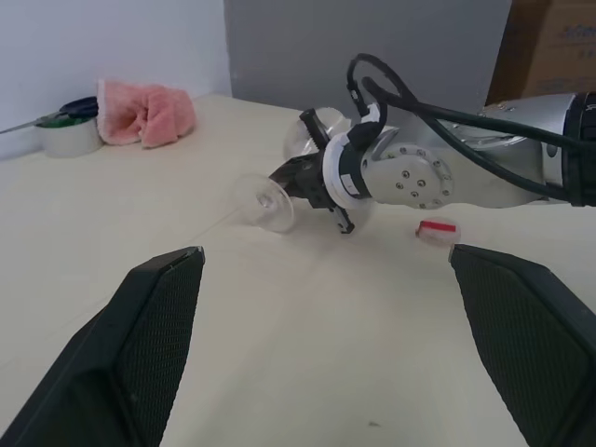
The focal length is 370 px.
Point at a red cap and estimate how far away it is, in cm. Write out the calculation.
Location: (435, 230)
Edge pixels: (416, 229), (460, 234)
Apparent span = √((460 − 416)² + (234 − 229)²) = 44 px
Actual span ≈ 4.1 cm
Distance from the camera = focal length × actual span ÷ apparent span = 370 × 4.1 ÷ 44 = 34.5 cm
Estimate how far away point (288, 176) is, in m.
0.347
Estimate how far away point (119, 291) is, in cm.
7.1
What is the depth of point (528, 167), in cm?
20.4
